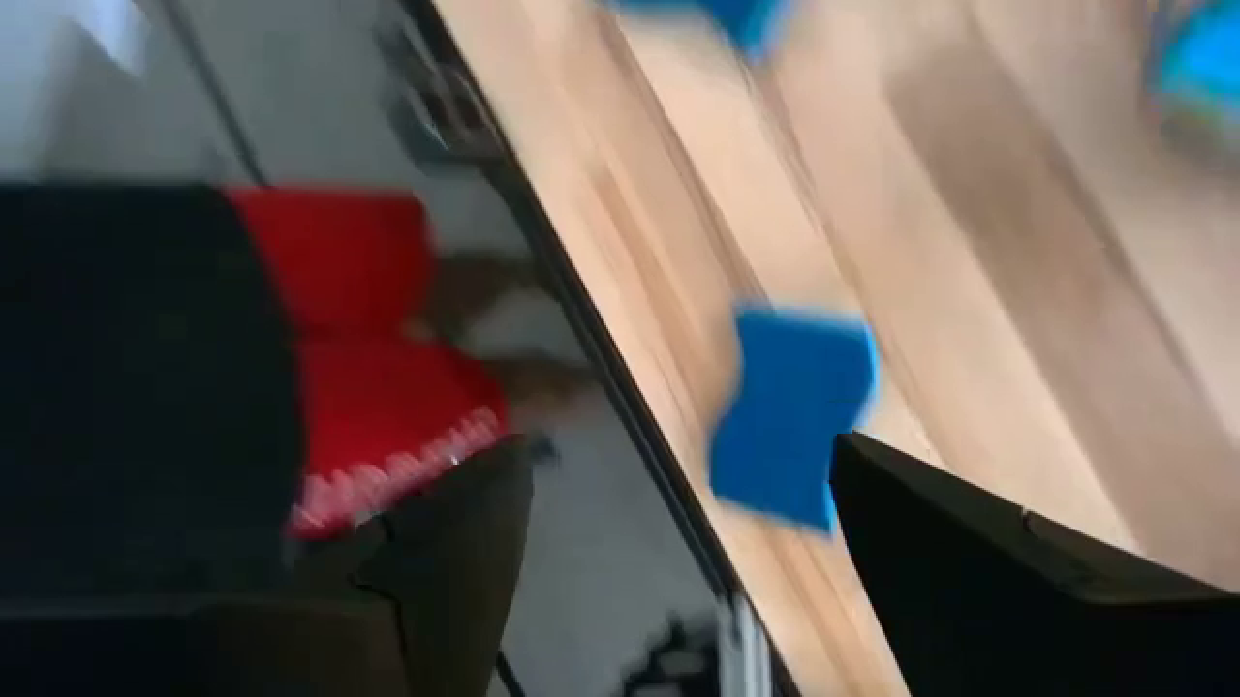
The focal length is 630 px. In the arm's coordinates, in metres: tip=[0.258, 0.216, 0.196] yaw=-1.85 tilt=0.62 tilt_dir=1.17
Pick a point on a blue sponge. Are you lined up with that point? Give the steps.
Blue sponge: pixel (789, 415)
Going straight down, the gripper lands at: (934, 283)
Offset right in the picture: about -0.055 m
Offset up in the picture: about -0.070 m
Picture right, in the arm's axes = (cos(yaw), sin(yaw)) = (cos(-1.85), sin(-1.85)) = (-0.276, -0.961)
Picture up, in the arm's axes = (-sin(yaw), cos(yaw)) = (0.961, -0.276)
Move = offset right * picture right + offset up * picture up = -0.055 * (-0.276, -0.961) + (-0.070) * (0.961, -0.276) = (-0.052, 0.072) m
Target = tip + move = (0.258, 0.216) + (-0.052, 0.072) = (0.206, 0.288) m
Distance to move = sqrt((-0.052)^2 + 0.072^2) = 0.089 m
Lined up (within 0.02 m)? 0.089 >= 0.02, so no
